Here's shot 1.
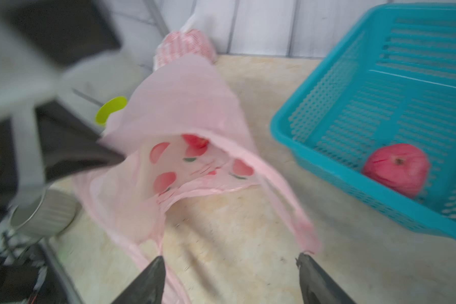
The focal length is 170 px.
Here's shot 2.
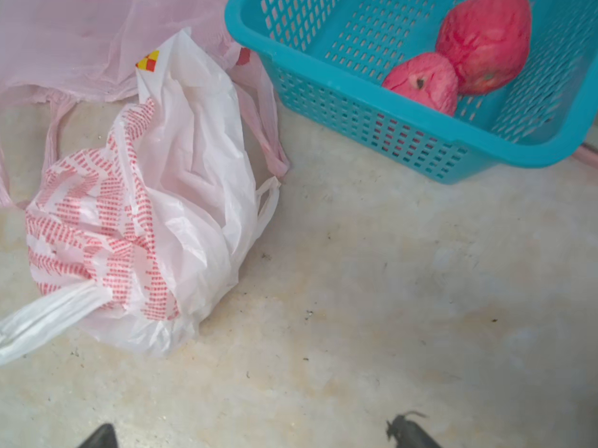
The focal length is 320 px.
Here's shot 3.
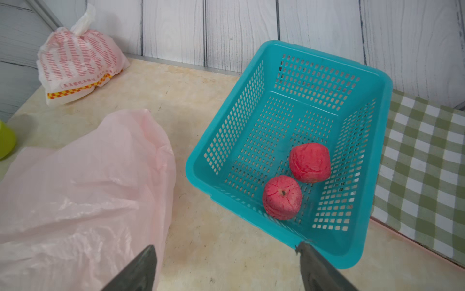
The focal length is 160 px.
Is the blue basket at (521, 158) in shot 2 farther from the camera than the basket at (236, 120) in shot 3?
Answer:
No
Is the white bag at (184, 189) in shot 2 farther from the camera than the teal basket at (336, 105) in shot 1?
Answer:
No
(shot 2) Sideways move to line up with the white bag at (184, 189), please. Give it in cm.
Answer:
left by 5.3
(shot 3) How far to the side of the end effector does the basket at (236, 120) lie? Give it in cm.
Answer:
right by 1.2
